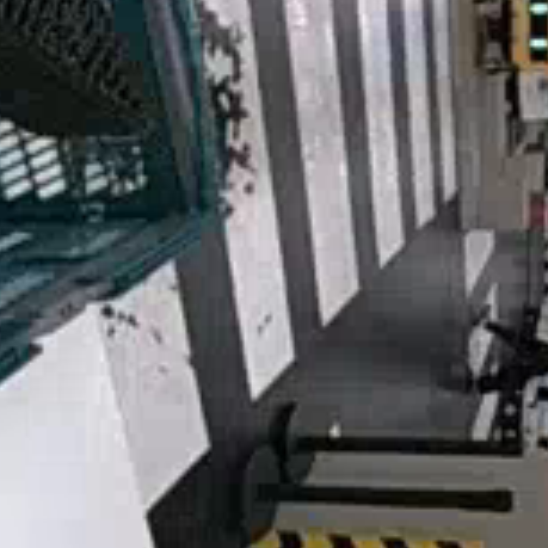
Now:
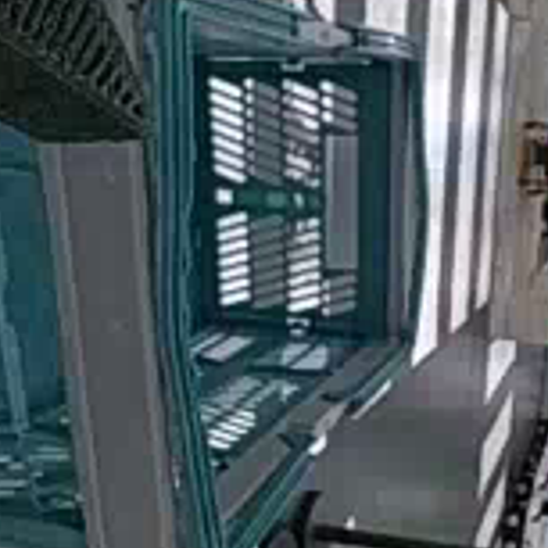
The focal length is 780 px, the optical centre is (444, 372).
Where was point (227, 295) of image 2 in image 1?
[8, 187]
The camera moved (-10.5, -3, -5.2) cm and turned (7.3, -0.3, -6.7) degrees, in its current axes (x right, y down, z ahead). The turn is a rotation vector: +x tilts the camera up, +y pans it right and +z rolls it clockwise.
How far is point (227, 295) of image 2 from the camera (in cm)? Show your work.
In image 1: (8, 187)
Lens distortion: small
With the camera's turn undone = (8, 187) rotated by (-7.3, 0.3, 6.7) degrees = (42, 242)
Shift in x = 42 − 227 = -185 px
Pixels from centre = 42 − 444 = -402 px
Depth = (focal length × move right − pixels from centre × move ahead) ÷ shift = (780 × (-10.5) − (-402) × (-5.2)) ÷ (-185) = (-8190 − 2090.4) ÷ (-185) = -10280.4 ÷ (-185) = 55.6 cm
